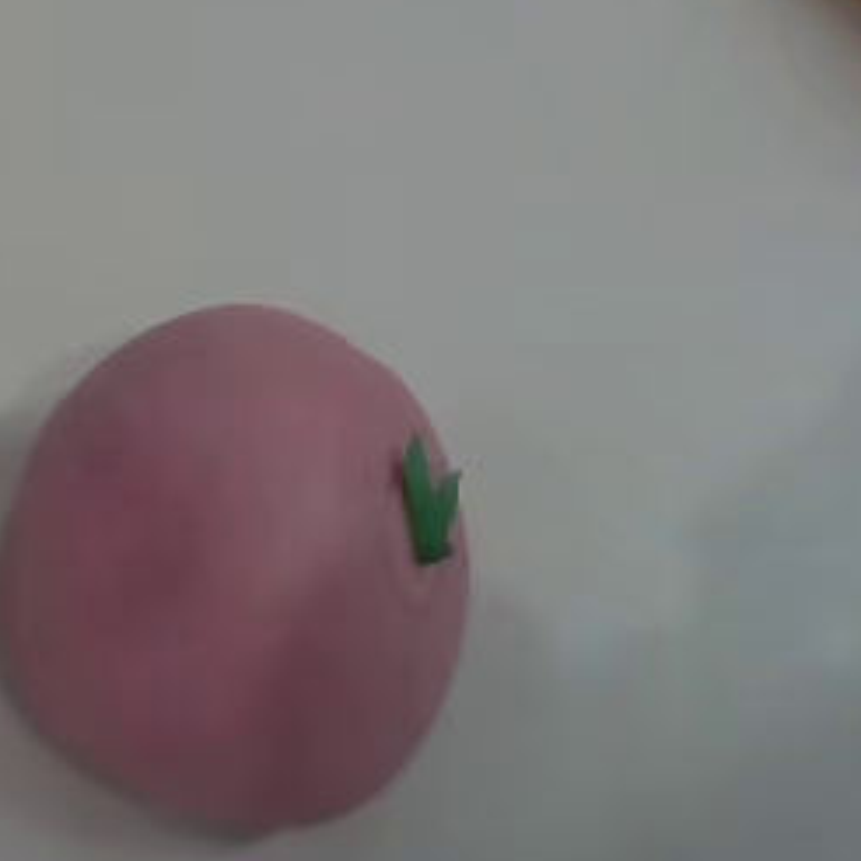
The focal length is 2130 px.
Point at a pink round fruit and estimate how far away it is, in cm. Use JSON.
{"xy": [236, 572], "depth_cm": 23.7}
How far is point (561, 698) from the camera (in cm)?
29.4
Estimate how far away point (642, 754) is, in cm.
29.4
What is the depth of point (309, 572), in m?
0.240
